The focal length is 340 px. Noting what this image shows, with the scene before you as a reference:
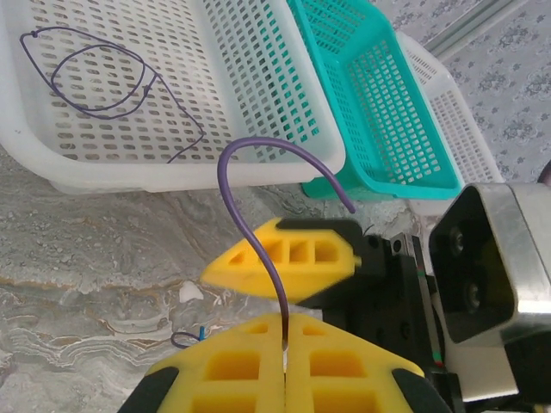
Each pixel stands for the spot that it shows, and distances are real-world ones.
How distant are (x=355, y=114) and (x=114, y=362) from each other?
1.676 feet

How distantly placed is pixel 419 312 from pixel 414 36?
2.453 ft

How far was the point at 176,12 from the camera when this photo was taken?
0.401 meters

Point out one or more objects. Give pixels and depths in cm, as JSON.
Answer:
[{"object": "white perforated plastic basket", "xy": [173, 172], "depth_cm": 19.6}]

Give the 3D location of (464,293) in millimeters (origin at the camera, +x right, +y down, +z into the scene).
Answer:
(60, 28, 108)

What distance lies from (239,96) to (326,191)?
14.9 centimetres

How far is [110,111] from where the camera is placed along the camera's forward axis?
0.974 feet

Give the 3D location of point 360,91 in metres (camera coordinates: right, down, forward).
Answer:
(0.143, -0.205, 0.599)

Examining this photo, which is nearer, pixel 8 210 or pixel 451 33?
pixel 8 210

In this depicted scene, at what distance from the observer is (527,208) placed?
0.093 meters

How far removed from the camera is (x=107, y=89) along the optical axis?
11.90 inches

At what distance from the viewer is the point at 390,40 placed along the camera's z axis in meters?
0.568

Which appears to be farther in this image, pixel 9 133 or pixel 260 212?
pixel 260 212

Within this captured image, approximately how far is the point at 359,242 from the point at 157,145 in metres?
0.233

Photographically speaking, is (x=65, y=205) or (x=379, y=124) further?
(x=379, y=124)

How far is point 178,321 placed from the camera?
0.271 metres

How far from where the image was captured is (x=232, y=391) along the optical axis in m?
0.058

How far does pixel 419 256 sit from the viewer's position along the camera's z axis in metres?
0.159
